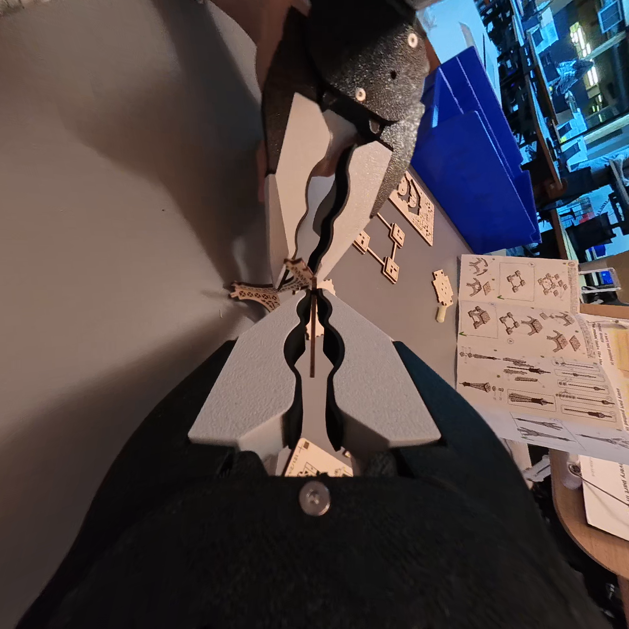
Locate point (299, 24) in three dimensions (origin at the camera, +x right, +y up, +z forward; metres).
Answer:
(-0.007, 0.139, 0.127)

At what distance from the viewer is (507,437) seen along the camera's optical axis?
0.885 ft

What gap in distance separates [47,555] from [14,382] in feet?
0.233

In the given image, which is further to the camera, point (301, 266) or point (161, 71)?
point (161, 71)

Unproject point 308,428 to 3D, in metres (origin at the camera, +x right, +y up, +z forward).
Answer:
(-0.005, -0.086, 0.199)

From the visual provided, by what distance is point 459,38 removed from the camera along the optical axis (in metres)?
0.783

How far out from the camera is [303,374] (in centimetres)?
20.7

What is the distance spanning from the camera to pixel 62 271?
0.417 feet

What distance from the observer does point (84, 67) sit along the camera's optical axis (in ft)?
0.494

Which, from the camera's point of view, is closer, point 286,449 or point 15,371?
point 15,371

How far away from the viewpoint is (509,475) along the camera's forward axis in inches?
2.24

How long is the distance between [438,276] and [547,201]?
3797mm

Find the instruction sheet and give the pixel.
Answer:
(531, 340)

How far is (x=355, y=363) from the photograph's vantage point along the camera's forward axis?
3.36 inches

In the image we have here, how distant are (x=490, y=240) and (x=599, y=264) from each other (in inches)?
79.11

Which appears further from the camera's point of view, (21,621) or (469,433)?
(469,433)

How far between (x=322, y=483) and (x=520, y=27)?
6371 millimetres

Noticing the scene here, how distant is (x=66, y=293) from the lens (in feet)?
0.414
